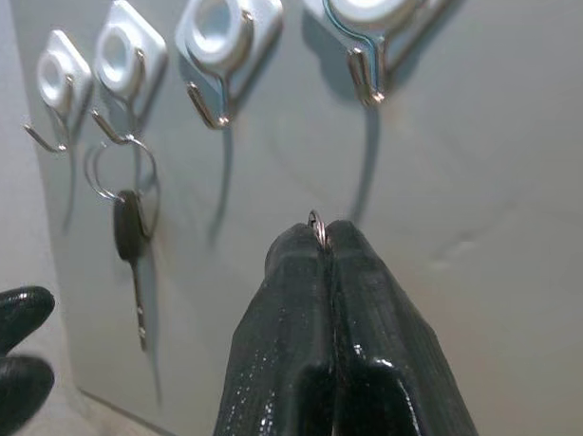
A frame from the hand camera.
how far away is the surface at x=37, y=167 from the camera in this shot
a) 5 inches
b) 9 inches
b)
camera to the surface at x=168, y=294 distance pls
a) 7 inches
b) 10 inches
a)
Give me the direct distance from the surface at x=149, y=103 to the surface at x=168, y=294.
4 inches
